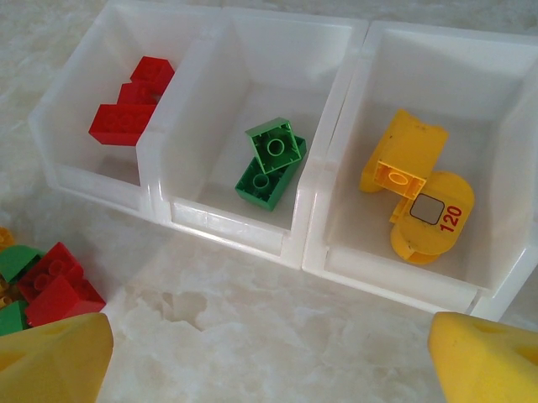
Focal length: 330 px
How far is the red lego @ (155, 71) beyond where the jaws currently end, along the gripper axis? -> 11.5 inches
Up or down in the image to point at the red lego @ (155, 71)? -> Up
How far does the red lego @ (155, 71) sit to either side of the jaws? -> Left 4.5 inches
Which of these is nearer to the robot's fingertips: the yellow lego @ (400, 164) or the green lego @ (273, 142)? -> The yellow lego
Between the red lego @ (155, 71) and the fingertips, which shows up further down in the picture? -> The fingertips
